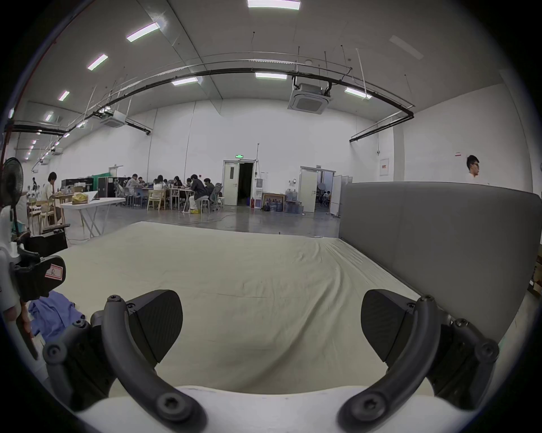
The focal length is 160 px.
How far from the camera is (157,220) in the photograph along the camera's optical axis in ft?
11.211

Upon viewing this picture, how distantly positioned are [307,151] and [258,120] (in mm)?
2750

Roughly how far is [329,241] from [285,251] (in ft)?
1.580

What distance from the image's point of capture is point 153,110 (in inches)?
239.31

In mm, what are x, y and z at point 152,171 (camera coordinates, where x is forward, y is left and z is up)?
(6745, 6221, 2371)

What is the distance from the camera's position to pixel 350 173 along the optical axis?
24.133ft

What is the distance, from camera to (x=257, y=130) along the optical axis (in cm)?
681.4

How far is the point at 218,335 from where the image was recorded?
0.334 meters

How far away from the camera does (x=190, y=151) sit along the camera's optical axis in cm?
678.4

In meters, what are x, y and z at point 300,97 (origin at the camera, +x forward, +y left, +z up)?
(3.293, -0.746, 3.026)

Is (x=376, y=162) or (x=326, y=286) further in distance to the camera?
(x=376, y=162)

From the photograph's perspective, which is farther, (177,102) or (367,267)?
(177,102)

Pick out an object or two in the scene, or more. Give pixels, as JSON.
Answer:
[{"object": "grey headboard", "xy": [439, 243]}]

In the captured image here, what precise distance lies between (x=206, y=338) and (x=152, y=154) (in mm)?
9467

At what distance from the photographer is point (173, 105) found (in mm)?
6194

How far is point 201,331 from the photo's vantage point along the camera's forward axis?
336mm

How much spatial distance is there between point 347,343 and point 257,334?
25.1 centimetres

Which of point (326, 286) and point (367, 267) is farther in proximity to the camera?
point (367, 267)
